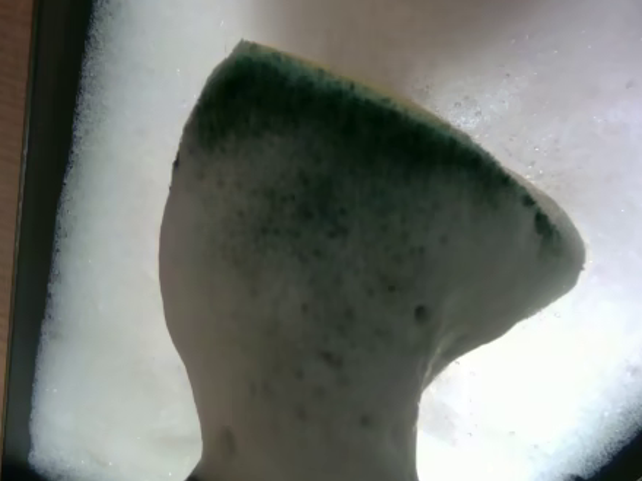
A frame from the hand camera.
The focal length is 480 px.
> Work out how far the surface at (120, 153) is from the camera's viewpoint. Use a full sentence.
The camera is separated from the surface at (120, 153) by 133 mm.
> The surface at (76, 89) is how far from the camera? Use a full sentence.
The distance from the camera to the surface at (76, 89) is 125 mm.
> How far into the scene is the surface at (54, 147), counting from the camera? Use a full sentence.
In camera coordinates, the surface at (54, 147) has a depth of 136 mm.
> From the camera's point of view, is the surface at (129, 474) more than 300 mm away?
No.
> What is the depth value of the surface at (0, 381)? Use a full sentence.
From the viewpoint of this photo, the surface at (0, 381) is 205 mm away.
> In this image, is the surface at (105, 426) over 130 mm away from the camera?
Yes.
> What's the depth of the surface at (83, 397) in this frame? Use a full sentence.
The camera sees the surface at (83, 397) at a depth of 175 mm.
